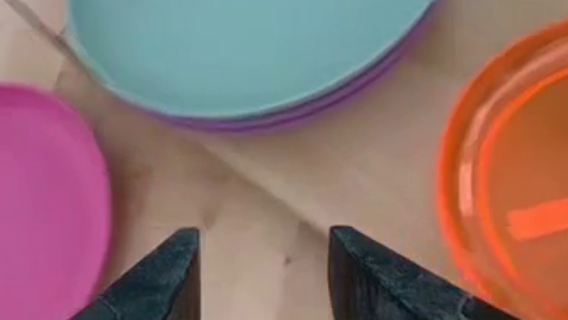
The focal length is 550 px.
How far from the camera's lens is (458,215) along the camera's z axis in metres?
0.24

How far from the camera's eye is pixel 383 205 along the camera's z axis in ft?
0.84

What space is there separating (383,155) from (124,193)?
0.517ft

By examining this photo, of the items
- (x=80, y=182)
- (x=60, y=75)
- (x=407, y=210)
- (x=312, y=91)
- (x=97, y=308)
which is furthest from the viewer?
(x=60, y=75)

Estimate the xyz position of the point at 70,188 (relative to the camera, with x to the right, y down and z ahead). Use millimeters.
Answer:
(-132, 17, 327)

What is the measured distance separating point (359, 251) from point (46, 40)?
1.168 feet

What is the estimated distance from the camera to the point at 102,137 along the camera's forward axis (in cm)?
34.5

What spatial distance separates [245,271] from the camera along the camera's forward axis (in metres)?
0.30

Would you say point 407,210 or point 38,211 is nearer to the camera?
point 407,210

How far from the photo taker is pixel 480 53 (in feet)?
0.89

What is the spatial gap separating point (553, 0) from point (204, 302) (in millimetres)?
229

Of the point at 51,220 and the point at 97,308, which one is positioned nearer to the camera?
the point at 97,308

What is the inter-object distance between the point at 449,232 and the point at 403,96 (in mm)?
73

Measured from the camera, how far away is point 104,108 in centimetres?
35.2

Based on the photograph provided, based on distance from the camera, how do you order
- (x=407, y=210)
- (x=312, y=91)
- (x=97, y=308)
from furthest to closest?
1. (x=407, y=210)
2. (x=312, y=91)
3. (x=97, y=308)

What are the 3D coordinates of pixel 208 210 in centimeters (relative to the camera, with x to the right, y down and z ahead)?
(-4.4, 2.9, 31.3)

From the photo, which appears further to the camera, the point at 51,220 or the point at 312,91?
the point at 51,220

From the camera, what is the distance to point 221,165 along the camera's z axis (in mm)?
321

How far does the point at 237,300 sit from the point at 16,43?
0.25 meters

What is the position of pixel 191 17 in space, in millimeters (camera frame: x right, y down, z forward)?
(-49, -75, 286)

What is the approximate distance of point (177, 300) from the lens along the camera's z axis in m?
0.07

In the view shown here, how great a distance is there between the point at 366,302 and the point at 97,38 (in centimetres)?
22.8

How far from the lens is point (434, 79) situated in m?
0.27
